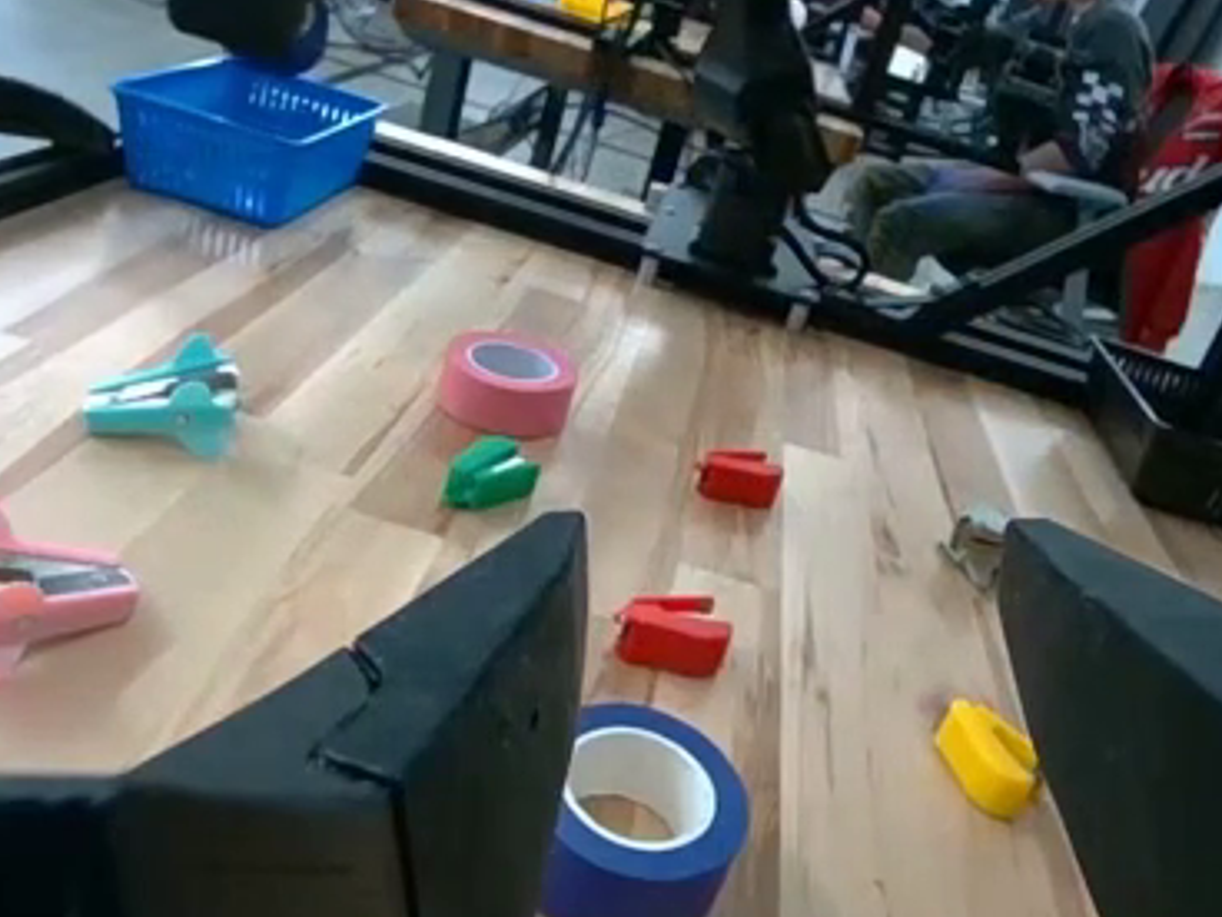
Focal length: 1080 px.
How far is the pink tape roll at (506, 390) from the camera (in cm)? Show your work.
True size ≈ 6.0 cm
Edges: (442, 370), (568, 398)
Size in the image = sqrt((568 - 442)^2 + (398 - 370)^2) = 129 px
Distance from the camera = focal length * true size / size in the image = 1080 * 6.0 / 129 = 50.2 cm
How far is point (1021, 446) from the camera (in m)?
0.703
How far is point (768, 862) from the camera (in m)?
0.321
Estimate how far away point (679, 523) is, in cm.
49.1
